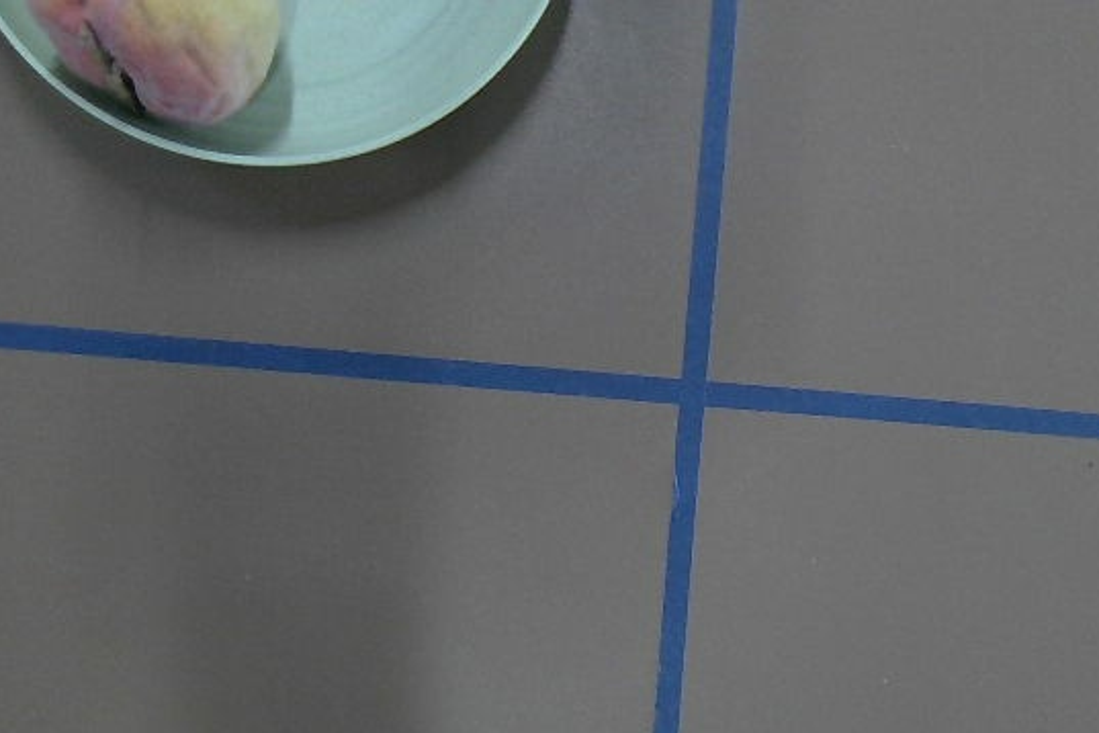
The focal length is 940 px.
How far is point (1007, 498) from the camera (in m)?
0.386
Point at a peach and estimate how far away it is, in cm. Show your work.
Location: (179, 60)
Edge pixels: (64, 62), (271, 62)
Size in pixels = 271 - 64 = 207 px
Physical size ≈ 6.9 cm
Depth = focal length · physical size / size in pixels = 940 · 6.9 / 207 = 31.3 cm
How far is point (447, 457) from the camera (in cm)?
37.1
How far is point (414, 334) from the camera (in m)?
0.369
